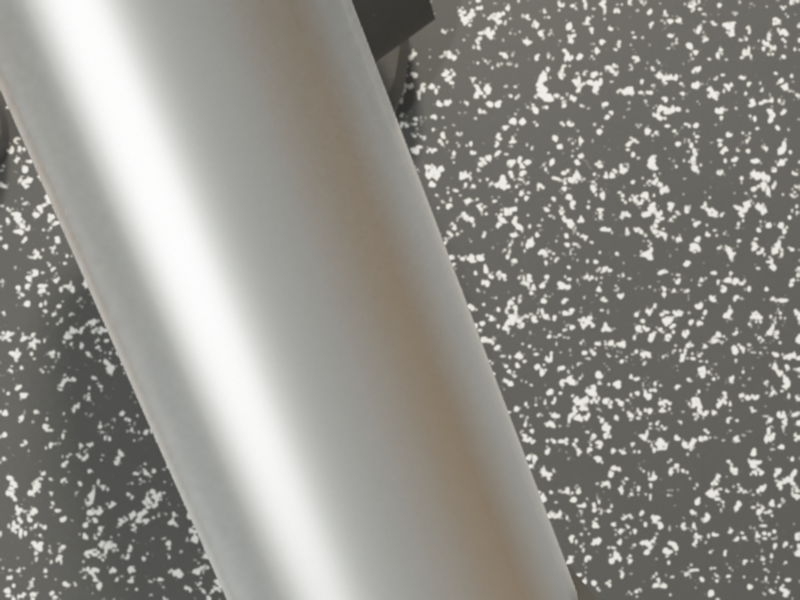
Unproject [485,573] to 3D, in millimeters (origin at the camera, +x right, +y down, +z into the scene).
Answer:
(21, 66, 508)

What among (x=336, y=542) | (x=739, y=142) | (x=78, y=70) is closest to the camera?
(x=78, y=70)

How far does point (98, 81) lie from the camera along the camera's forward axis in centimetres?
45.9

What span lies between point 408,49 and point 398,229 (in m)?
0.391

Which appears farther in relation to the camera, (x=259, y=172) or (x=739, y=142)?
(x=739, y=142)

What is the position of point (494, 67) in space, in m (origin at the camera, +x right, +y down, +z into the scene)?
(0.041, -0.100, 0.903)

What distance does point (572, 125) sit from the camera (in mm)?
902

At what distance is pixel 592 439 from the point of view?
0.895 m

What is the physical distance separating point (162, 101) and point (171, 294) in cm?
4.6

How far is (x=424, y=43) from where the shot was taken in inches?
35.54

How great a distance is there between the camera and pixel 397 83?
2.849 feet

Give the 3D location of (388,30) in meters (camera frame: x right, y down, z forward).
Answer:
(-0.004, -0.097, 0.757)

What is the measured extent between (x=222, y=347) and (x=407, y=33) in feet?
1.028

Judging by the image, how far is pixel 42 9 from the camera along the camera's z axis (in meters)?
0.455

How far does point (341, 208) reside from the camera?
47.7cm

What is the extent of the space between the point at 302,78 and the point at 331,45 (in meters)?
0.013

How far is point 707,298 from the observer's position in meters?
0.898

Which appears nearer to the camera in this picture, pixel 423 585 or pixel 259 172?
pixel 259 172

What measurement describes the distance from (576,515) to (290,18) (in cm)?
46.6

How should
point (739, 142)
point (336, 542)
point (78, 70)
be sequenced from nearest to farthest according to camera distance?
point (78, 70)
point (336, 542)
point (739, 142)

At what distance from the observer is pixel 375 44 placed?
2.494 ft

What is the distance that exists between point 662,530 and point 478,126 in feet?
0.622

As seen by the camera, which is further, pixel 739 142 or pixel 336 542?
pixel 739 142
